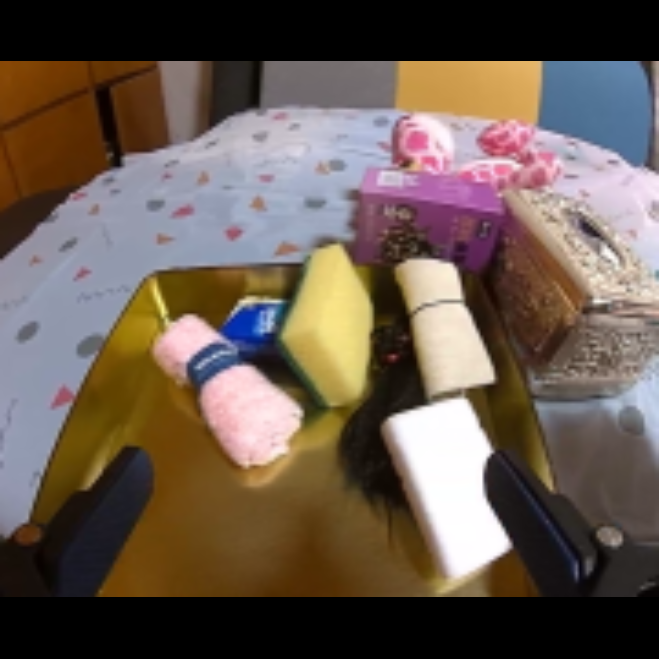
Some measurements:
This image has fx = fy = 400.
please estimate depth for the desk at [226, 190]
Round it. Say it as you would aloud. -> Fifty-three centimetres
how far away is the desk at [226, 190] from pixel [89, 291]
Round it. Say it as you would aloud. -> Twenty-four centimetres
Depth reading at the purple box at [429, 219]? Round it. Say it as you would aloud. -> Thirty centimetres
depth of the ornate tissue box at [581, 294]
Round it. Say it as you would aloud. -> Twenty-two centimetres
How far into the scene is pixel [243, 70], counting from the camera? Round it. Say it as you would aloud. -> Ninety-nine centimetres
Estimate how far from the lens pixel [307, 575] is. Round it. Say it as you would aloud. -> Nineteen centimetres
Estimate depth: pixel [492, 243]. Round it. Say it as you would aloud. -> Thirty centimetres
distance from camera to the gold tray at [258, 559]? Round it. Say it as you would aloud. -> Twenty centimetres
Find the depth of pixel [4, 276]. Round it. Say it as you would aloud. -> Forty-two centimetres
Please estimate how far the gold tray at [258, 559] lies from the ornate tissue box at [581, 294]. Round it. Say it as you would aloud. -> Twenty-five centimetres
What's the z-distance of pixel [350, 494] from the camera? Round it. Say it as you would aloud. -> Twenty-three centimetres
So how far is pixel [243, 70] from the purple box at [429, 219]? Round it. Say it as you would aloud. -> One hundred two centimetres
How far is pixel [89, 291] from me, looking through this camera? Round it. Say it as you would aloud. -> Thirty-nine centimetres
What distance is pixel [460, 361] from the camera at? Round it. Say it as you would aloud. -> Twenty-four centimetres
